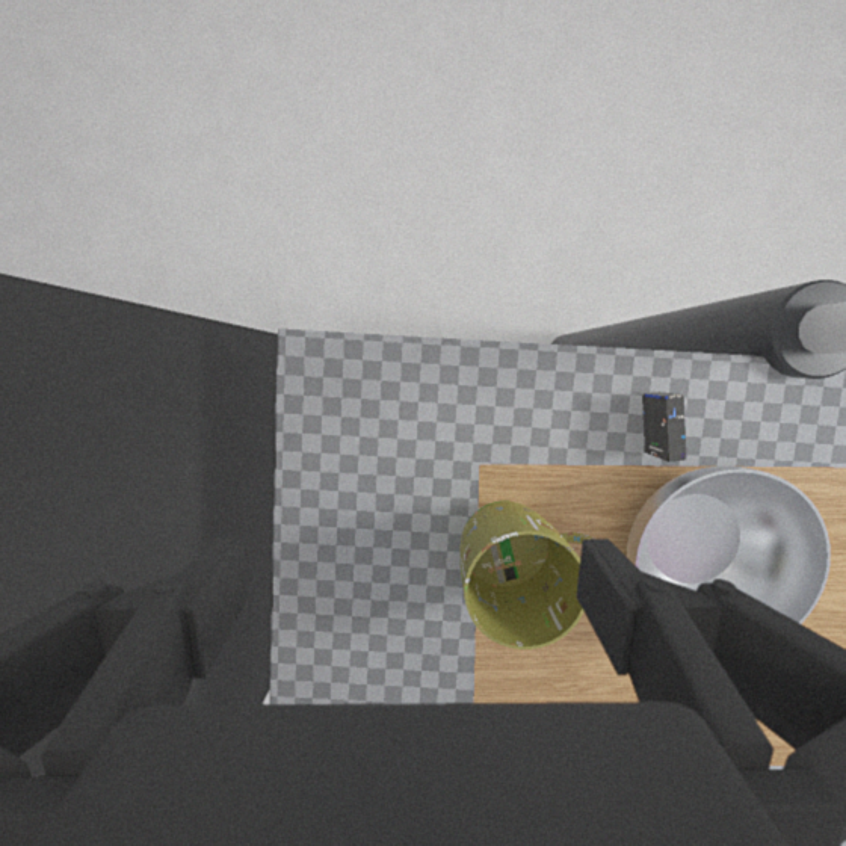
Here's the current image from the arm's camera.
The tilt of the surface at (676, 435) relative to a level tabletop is 1 deg.
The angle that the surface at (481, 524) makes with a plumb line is 3 deg.
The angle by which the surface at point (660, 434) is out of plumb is 2 deg.
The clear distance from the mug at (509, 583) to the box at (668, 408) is 9.3 centimeters.
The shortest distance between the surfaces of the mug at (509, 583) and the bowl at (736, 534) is 2.7 centimeters.
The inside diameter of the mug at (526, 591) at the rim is 9.3 centimeters.
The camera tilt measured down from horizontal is 83 deg.
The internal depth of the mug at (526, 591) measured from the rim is 9.6 centimeters.
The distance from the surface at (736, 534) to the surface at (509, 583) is 22.8 centimeters.
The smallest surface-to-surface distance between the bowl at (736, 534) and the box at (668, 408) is 1.1 centimeters.
